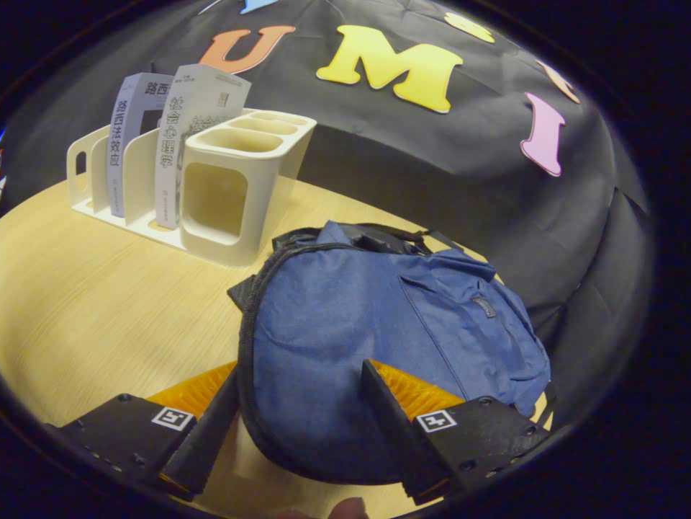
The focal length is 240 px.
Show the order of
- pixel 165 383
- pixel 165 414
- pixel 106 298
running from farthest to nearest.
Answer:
pixel 106 298 > pixel 165 383 > pixel 165 414

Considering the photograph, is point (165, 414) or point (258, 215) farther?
point (258, 215)

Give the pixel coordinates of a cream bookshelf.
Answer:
(219, 194)

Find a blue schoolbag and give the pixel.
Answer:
(378, 339)

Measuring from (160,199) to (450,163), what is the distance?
0.648 m

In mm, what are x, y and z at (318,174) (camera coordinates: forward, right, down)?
(649, -68, -283)

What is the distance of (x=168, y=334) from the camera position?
0.533 feet

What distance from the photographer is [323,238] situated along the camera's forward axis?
0.989 feet

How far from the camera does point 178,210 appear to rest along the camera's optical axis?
25.5cm

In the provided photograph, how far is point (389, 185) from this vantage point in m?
0.631

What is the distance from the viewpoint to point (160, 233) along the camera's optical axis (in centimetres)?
25.6

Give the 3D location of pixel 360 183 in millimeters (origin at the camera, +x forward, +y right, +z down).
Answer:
(646, 49, -244)

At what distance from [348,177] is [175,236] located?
50.1cm

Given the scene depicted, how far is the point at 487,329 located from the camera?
262 millimetres

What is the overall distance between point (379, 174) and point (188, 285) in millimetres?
564

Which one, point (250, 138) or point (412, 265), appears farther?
point (412, 265)

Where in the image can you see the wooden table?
[83,303]

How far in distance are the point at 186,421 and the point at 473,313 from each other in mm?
331

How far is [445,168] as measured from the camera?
0.562 m

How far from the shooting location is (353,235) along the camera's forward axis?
0.338 meters
